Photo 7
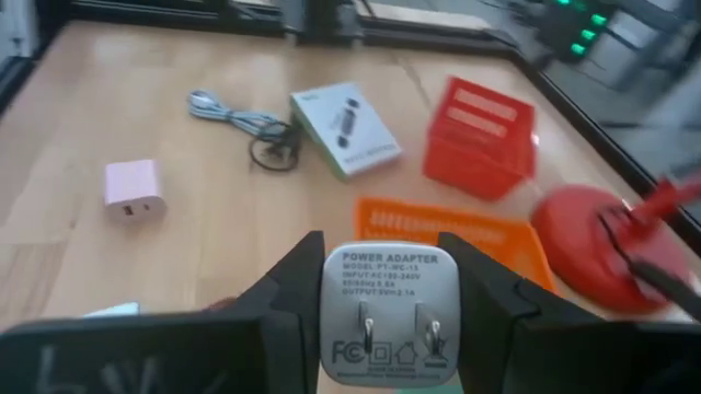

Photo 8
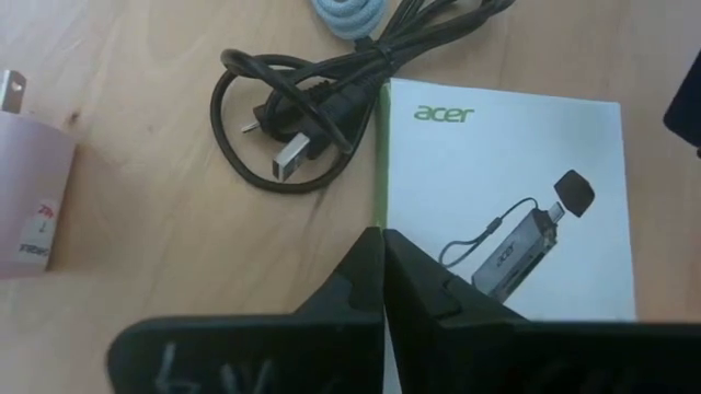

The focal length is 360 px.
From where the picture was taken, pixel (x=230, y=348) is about 1.4 in away.
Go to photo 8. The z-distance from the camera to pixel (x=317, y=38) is 5.0 in.
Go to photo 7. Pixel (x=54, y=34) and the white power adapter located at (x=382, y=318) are 22.8 in apart.
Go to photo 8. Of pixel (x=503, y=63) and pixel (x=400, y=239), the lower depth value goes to pixel (x=400, y=239).
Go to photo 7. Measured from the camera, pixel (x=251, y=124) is 15.5 in away.
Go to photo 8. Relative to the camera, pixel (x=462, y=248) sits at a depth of 4.5 in.
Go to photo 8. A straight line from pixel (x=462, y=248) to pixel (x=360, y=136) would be 2.0 in long.
